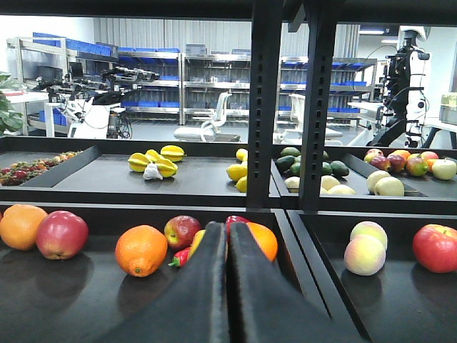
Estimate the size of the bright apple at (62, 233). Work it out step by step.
Actual size ≈ 9.3 cm
Endpoints: (62, 211), (62, 259)
Size in the image = 259 - 211 = 48 px
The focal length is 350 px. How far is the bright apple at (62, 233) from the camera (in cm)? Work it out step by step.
Distance = focal length · actual size / size in the image = 350 · 9.3 / 48 = 67.8 cm
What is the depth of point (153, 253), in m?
0.644
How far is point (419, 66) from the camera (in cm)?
218.4
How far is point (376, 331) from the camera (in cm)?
53.8
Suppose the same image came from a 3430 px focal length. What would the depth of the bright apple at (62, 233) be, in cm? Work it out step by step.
Distance = focal length · actual size / size in the image = 3430 · 9.3 / 48 = 664.6 cm
